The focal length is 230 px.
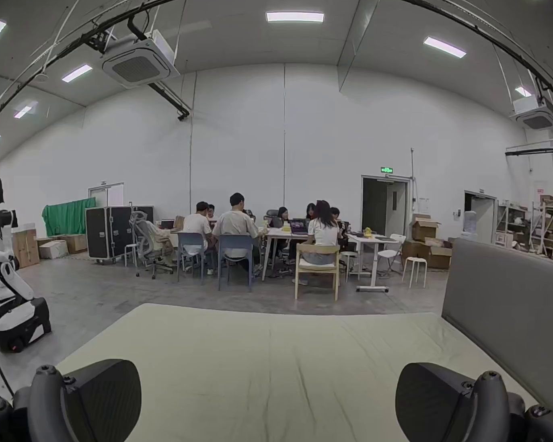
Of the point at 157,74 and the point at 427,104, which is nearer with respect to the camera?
the point at 157,74

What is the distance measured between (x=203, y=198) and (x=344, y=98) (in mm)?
4864

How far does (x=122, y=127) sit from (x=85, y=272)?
5003 mm

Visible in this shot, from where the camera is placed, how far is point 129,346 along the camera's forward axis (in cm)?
80.9

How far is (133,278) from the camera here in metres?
3.366

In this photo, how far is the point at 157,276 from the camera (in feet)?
11.789

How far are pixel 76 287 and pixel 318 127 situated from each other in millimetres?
6499

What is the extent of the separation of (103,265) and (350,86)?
7.913 meters

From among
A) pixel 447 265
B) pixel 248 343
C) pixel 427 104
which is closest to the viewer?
pixel 248 343

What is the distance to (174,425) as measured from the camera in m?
0.434

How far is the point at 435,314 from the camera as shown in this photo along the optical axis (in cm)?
116.5

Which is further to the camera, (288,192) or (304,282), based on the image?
(288,192)

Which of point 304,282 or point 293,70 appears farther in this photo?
point 293,70

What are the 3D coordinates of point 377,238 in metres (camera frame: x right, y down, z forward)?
(1.509, 0.222, 3.194)

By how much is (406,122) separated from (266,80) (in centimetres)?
422.5

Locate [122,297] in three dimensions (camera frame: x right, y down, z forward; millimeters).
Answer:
(-2100, 973, 2509)

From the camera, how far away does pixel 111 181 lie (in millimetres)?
6181

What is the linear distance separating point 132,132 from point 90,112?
2.641m

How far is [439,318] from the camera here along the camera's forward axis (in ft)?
3.654

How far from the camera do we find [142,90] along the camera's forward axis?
5993mm

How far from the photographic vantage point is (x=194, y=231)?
10.878 feet

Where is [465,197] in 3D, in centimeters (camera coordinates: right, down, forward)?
(618.7, -100.0, 588.0)

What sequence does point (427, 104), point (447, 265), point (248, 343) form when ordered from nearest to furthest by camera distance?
1. point (248, 343)
2. point (447, 265)
3. point (427, 104)
